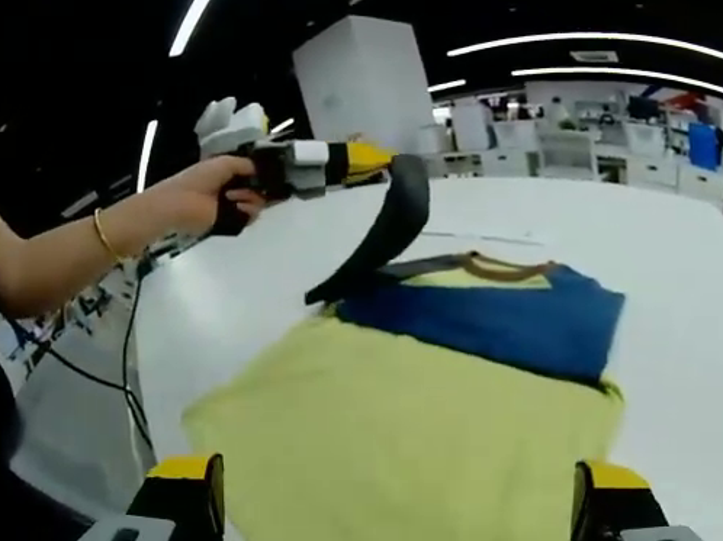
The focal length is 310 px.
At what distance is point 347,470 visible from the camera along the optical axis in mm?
180

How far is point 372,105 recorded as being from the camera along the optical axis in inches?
110.45

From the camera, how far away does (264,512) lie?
0.521ft

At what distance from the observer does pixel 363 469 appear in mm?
178

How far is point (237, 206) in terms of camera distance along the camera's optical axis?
10.22 inches

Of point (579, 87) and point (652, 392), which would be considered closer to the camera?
point (652, 392)

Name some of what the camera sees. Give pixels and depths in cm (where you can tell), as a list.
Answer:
- shirt (420, 454): 17.7 cm
- dark sleeve (384, 237)

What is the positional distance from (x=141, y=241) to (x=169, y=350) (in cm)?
33.1

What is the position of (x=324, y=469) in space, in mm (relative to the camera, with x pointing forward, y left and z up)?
(186, 30, -140)

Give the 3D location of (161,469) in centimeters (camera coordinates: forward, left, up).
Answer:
(7.2, 7.1, -6.2)

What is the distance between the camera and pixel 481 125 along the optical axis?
2206mm

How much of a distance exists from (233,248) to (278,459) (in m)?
1.009

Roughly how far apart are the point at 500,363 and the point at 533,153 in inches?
90.24

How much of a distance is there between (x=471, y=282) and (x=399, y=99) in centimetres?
323.7

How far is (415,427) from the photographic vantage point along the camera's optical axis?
0.200 meters

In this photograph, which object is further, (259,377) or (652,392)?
(259,377)

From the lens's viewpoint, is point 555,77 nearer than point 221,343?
No

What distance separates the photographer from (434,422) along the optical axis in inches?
7.79
